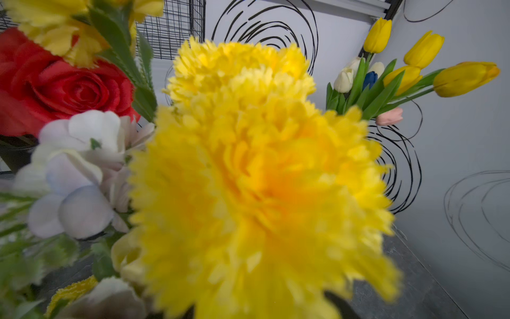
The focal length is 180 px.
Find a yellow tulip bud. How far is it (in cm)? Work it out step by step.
Location: (422, 53)
Endpoints: (416, 42), (433, 58)
Size in pixels = √((433 - 416)² + (58 - 42)²) = 23 px
Actual size ≈ 3.2 cm
Depth = focal length × actual size / size in pixels = 180 × 3.2 / 23 = 25.0 cm
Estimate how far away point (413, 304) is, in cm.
37.6
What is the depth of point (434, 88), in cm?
23.0
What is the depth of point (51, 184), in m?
0.083
